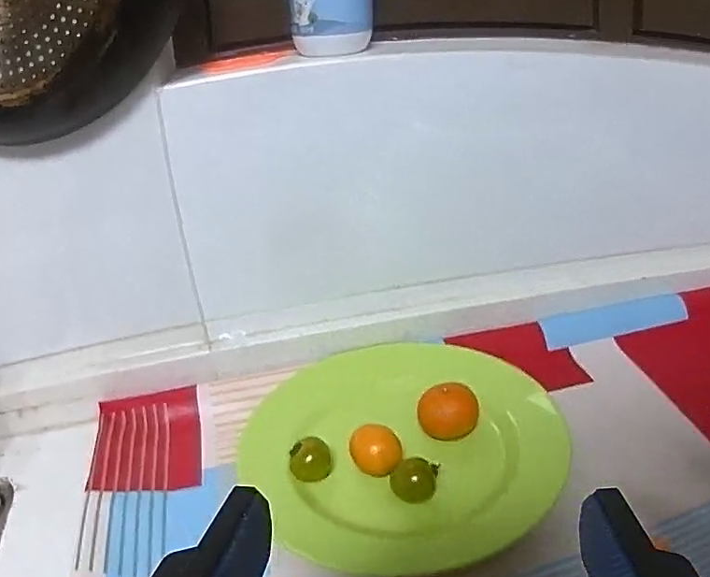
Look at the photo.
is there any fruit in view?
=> Yes, there are some small round fruits in view.
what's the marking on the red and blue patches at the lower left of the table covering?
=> thin pale stripes
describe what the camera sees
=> A green oval plate holding two orange fruits and two small green ones sits on a colorful patterned surface by a white tiled wall, with gripper fingers at the bottom edge.
I need to know: is pixel 479,473 over 590 mm from the camera? Reply YES or NO.
=> NO
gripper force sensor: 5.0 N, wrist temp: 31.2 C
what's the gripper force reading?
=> 5.0 N
